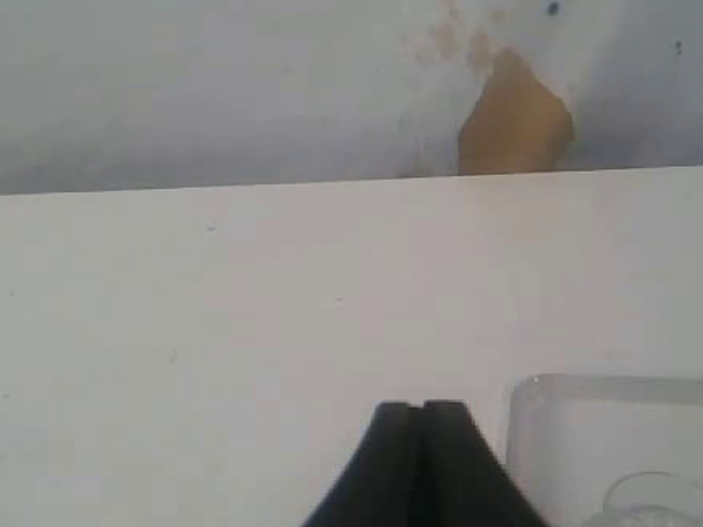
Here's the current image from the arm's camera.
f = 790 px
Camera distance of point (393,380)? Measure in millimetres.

448 mm.

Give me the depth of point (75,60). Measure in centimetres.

68.9 cm.

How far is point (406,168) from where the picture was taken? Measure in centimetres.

70.9 cm.

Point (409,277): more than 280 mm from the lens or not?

Yes.

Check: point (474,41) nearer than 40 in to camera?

Yes.

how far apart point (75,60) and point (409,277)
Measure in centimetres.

36.1 cm.

